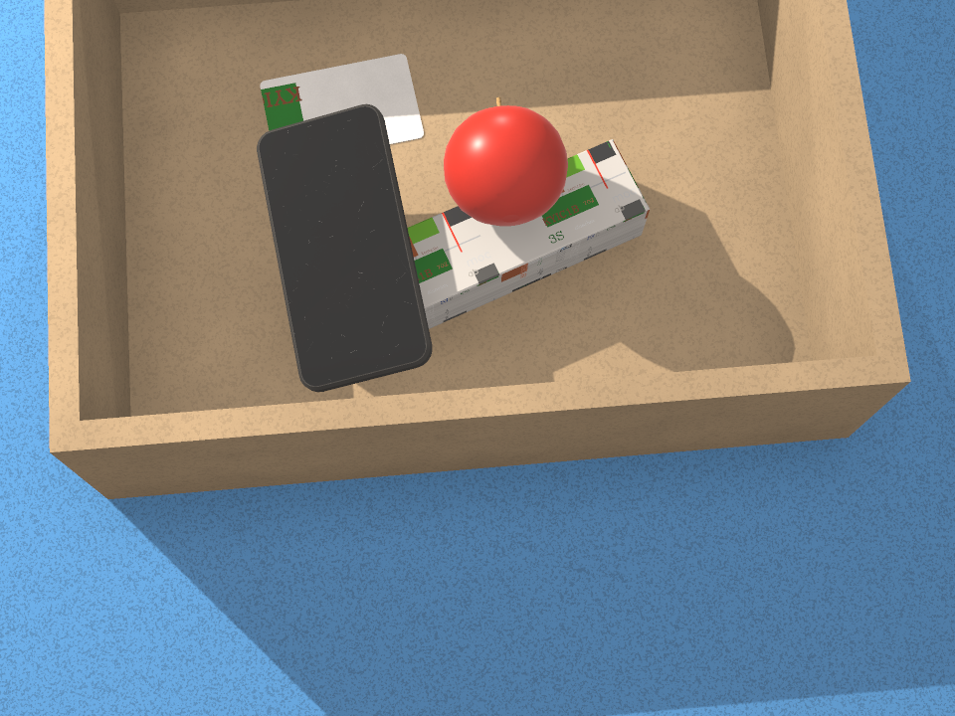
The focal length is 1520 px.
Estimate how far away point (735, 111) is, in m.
0.874
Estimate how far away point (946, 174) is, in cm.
86.8
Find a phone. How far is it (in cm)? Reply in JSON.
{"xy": [343, 249], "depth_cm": 79.0}
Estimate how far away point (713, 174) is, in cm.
86.3
